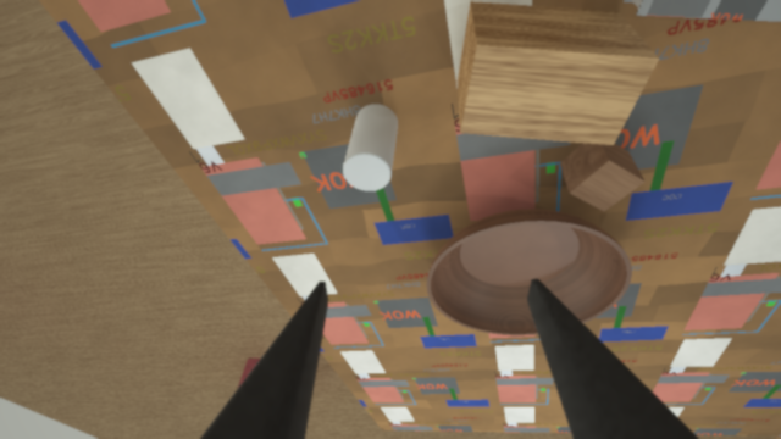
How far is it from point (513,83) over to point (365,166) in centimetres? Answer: 9.2 cm.
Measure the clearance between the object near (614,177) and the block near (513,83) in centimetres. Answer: 3.3 cm.
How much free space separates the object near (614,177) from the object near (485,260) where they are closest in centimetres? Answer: 1.1 cm.
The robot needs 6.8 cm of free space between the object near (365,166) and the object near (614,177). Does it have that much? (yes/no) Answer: Yes.
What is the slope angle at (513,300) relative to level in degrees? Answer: 45 deg.
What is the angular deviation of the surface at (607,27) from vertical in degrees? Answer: 0 deg.
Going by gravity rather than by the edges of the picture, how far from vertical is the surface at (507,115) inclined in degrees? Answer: 90 deg.
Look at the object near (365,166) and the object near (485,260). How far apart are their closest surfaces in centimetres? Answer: 7.8 cm.
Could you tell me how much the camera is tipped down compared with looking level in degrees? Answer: 44 deg.
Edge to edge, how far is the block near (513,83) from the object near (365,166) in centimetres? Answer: 4.6 cm.
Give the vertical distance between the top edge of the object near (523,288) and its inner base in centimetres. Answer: 3.6 cm.
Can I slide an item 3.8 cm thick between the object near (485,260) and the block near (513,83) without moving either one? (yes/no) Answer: Yes.
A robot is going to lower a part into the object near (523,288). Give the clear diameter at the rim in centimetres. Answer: 15.1 cm.
